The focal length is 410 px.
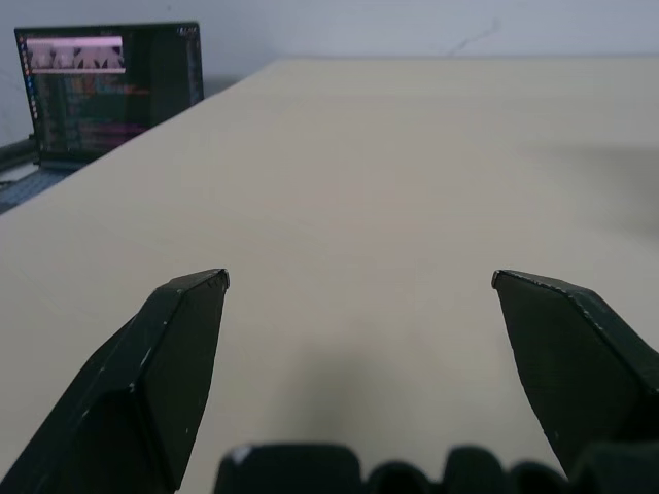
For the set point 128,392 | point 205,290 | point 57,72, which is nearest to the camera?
point 128,392

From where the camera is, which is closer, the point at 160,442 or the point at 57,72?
the point at 160,442

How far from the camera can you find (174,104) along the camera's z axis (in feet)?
2.00

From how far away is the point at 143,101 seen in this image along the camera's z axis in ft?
2.03

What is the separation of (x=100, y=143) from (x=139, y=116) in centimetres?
9.1

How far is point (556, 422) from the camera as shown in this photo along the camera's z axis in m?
0.08

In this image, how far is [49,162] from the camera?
690mm

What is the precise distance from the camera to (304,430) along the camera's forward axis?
11.7cm

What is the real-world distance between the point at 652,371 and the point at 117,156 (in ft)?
1.21

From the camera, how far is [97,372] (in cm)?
6.1

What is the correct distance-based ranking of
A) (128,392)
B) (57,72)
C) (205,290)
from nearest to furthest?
(128,392), (205,290), (57,72)

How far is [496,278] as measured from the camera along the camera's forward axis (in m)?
0.10

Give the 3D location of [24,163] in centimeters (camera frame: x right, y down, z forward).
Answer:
(-53.5, -15.2, 70.2)

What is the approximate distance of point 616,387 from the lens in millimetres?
63

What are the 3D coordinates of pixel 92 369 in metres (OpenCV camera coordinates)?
(-0.036, 0.018, 0.061)

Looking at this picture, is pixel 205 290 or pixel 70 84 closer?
pixel 205 290

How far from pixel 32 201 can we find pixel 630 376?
331mm

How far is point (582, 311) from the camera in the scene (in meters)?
0.07

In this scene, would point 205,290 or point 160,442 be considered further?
point 205,290

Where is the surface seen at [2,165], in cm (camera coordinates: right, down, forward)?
(-55.4, -14.4, 67.8)

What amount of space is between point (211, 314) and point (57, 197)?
24.6 cm

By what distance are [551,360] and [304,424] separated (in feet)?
0.23
